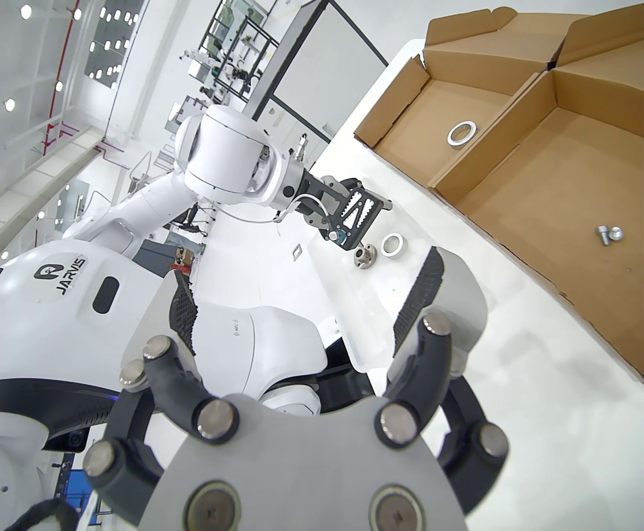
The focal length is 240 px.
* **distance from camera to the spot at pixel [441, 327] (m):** 0.074
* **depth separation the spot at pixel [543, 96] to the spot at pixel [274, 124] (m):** 0.639
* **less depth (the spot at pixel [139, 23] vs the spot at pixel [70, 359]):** spot at pixel [70, 359]
